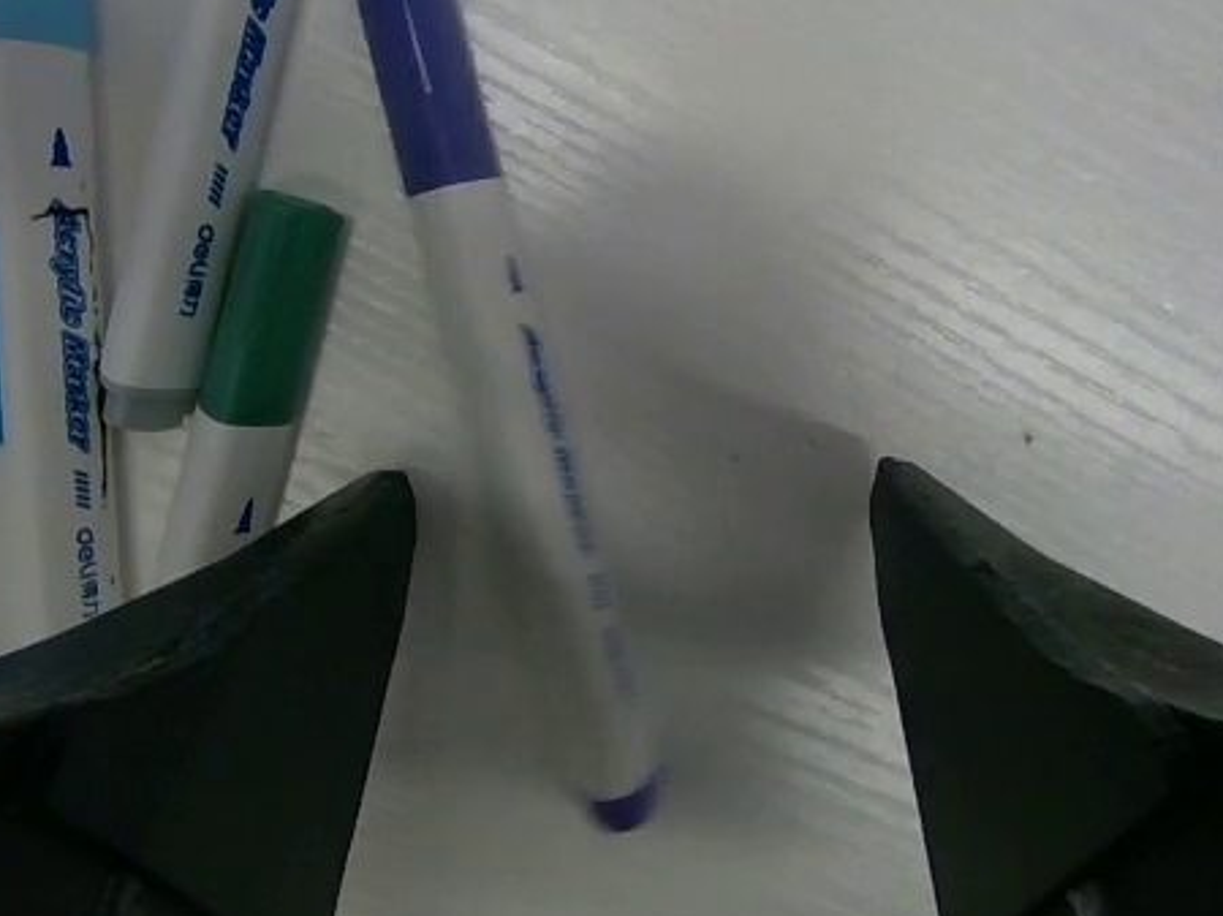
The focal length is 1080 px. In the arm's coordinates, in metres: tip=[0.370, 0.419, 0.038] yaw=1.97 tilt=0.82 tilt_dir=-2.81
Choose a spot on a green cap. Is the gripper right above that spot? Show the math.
Green cap: at (289, 237)
Where the gripper would land: (640, 487)
Offset right in the picture ~ -0.045 m
Offset up in the picture ~ 0.035 m
Picture right, in the arm's axes = (cos(yaw), sin(yaw)) = (cos(1.97), sin(1.97)) = (-0.389, 0.921)
Picture up, in the arm's axes = (-sin(yaw), cos(yaw)) = (-0.921, -0.389)
Move = offset right * picture right + offset up * picture up = -0.045 * (-0.389, 0.921) + 0.035 * (-0.921, -0.389) = (-0.015, -0.055) m
New position = tip + move = (0.370, 0.419) + (-0.015, -0.055) = (0.355, 0.364) m
Distance to move = sqrt((-0.015)**2 + (-0.055)**2) = 0.057 m
Lined up (within 0.02 m)? 0.057 >= 0.02, so no
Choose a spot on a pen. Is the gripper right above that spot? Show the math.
Pen: at (466, 224)
Where the gripper would land: (640, 487)
Offset right in the picture ~ -0.023 m
Offset up in the picture ~ 0.037 m
Picture right, in the arm's axes = (cos(yaw), sin(yaw)) = (cos(1.97), sin(1.97)) = (-0.389, 0.921)
Picture up, in the arm's axes = (-sin(yaw), cos(yaw)) = (-0.921, -0.389)
Move = offset right * picture right + offset up * picture up = -0.023 * (-0.389, 0.921) + 0.037 * (-0.921, -0.389) = (-0.025, -0.036) m
New position = tip + move = (0.370, 0.419) + (-0.025, -0.036) = (0.345, 0.383) m
Distance to move = sqrt((-0.025)**2 + (-0.036)**2) = 0.044 m
Lined up (within 0.02 m)? 0.044 >= 0.02, so no
